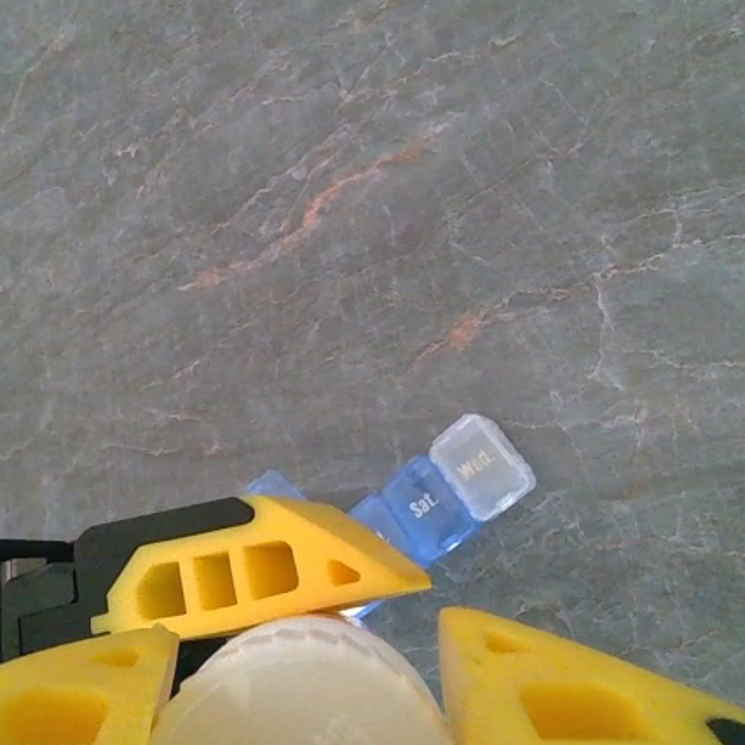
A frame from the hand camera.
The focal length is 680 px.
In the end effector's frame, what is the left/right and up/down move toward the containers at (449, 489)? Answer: 5.7 cm right / 9.1 cm down.
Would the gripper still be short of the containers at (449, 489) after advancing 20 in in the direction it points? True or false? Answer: False.
